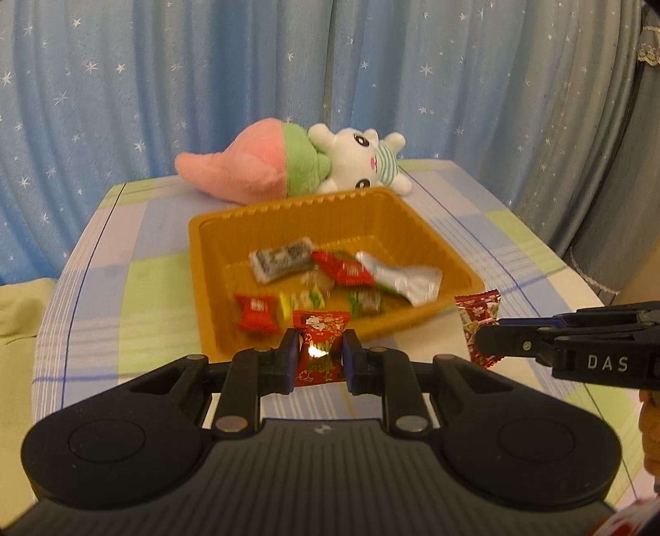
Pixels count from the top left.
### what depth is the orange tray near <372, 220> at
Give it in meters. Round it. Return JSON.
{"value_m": 0.43}

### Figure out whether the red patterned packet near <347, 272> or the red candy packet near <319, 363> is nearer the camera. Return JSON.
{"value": "red candy packet"}

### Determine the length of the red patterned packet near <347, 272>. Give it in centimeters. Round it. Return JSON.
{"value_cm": 6}

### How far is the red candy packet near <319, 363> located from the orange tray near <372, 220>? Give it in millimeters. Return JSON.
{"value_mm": 314}

